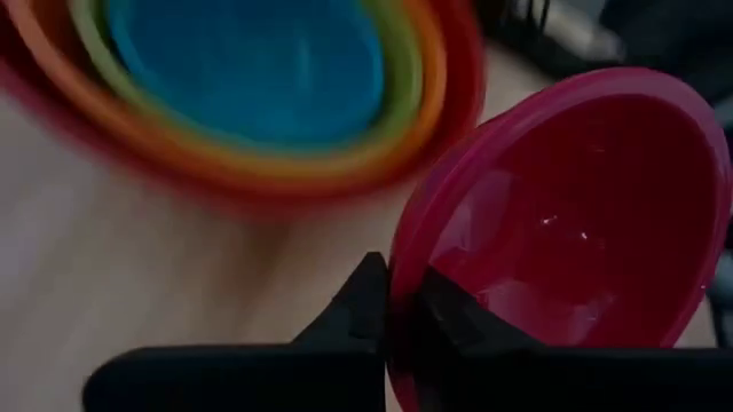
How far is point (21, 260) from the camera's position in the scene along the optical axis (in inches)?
7.39

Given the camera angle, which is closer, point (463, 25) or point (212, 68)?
point (212, 68)

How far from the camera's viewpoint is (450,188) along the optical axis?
0.277ft

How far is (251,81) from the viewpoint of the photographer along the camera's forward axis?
185mm

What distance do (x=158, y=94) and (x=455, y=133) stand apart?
0.458 ft

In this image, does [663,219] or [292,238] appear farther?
[292,238]

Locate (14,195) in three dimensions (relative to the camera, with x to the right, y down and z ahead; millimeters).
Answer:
(-190, -7, 197)

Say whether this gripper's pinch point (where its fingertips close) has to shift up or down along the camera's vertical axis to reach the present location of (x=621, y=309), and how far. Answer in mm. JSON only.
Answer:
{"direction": "down", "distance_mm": 20}

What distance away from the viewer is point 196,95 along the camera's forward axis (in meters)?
0.17

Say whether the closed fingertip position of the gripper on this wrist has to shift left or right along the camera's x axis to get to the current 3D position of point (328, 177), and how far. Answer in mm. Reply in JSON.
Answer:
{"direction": "left", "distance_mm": 28}

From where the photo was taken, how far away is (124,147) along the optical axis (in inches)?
5.50

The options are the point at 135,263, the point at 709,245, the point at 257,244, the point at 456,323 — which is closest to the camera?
the point at 456,323

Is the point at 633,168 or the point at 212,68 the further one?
the point at 212,68

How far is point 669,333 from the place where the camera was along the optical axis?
0.442 feet

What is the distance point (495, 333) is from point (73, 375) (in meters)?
0.21

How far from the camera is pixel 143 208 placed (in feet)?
0.71

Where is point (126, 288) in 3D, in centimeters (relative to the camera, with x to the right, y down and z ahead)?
(-13.2, 4.4, 20.1)

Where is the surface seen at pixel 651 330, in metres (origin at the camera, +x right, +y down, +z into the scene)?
(0.105, 0.045, 0.137)

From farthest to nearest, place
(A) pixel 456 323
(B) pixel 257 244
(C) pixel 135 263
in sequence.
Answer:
(B) pixel 257 244 → (C) pixel 135 263 → (A) pixel 456 323

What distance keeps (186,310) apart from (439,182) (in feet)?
0.60

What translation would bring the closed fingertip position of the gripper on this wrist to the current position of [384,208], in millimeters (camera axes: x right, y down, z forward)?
(1, -19, 171)

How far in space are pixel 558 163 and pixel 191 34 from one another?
176 millimetres

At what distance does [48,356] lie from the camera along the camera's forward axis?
0.18 m

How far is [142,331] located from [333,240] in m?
0.12

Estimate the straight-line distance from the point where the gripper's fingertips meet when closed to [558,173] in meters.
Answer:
0.07

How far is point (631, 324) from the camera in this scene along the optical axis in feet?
0.46
